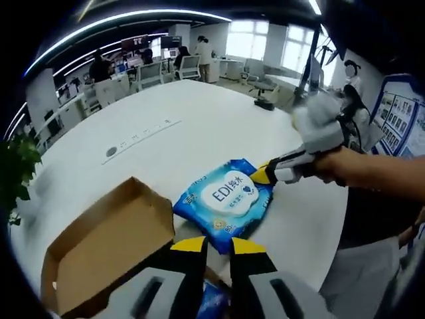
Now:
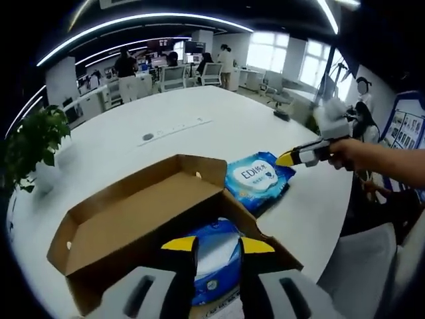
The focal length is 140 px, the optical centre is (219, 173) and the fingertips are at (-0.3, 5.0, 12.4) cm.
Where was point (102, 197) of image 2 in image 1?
[70, 233]
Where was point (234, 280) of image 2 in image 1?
out of view
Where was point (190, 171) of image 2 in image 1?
[147, 199]
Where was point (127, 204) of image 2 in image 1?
[93, 239]
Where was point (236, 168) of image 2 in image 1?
[205, 187]
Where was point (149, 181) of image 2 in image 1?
[109, 211]
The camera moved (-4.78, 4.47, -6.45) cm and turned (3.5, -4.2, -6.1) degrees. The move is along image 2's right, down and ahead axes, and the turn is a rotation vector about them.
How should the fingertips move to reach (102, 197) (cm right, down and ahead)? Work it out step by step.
Same point in image 1: (70, 233)
Lens distortion: too large to triangulate
Depth ≈ 20.6 cm
Right of the camera ≈ -23.4 cm
Down from the camera ≈ 4.7 cm
Offset = (right, down, depth) - fingertips = (-23.4, 4.7, 20.6) - (-0.3, 5.0, 12.4) = (-23.1, -0.3, 8.2) cm
Would the fingertips close on that exact spot? no
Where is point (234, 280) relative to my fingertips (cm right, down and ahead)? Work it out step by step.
Same point in image 1: out of view, so can't triangulate
Depth ≈ 14.5 cm
Right of the camera ≈ 2.1 cm
Down from the camera ≈ 14.0 cm
Offset = (right, down, depth) - fingertips = (2.1, 14.0, 14.5) - (-0.3, 5.0, 12.4) = (2.4, 9.0, 2.1) cm
Would the fingertips close on that exact spot? no
